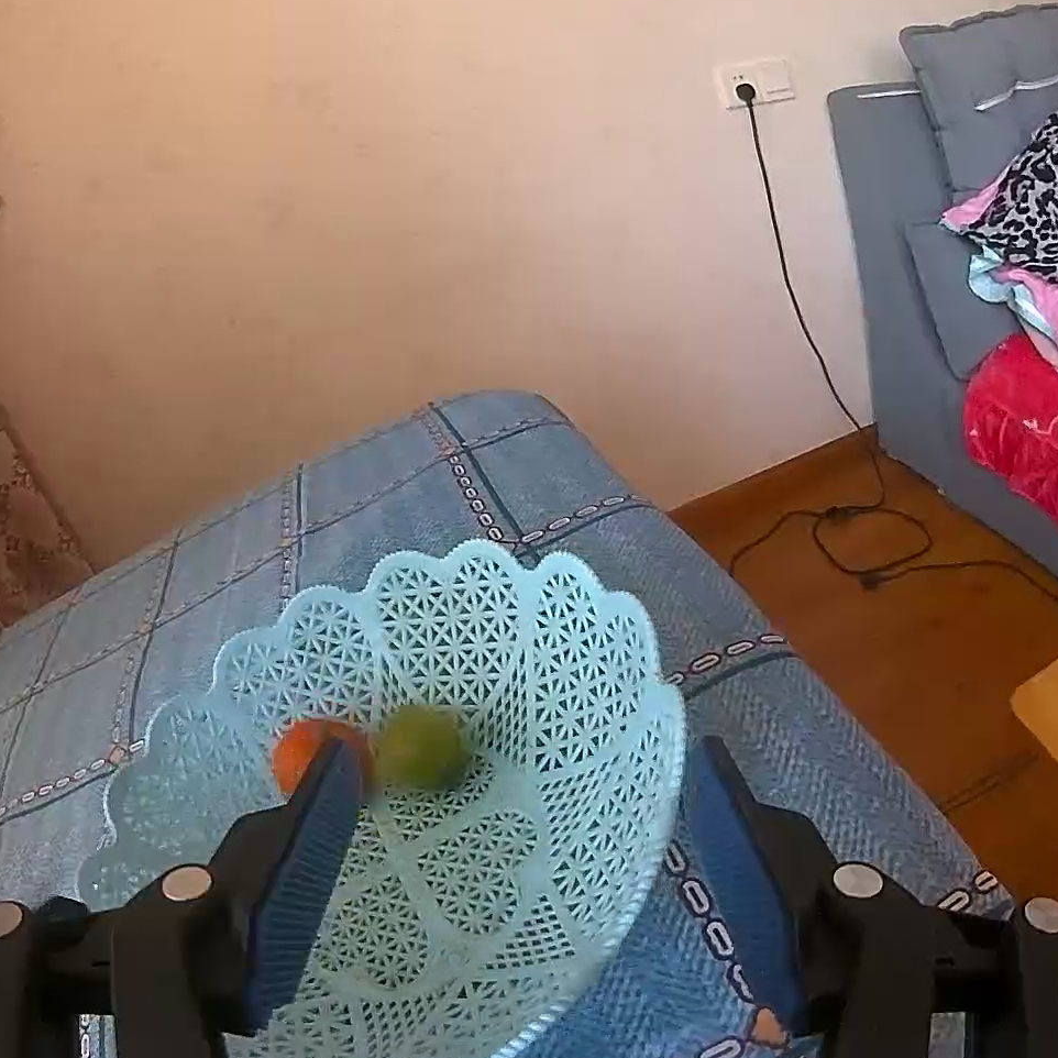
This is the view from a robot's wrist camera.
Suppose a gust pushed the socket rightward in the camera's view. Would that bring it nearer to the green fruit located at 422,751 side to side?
no
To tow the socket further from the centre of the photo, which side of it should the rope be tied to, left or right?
right
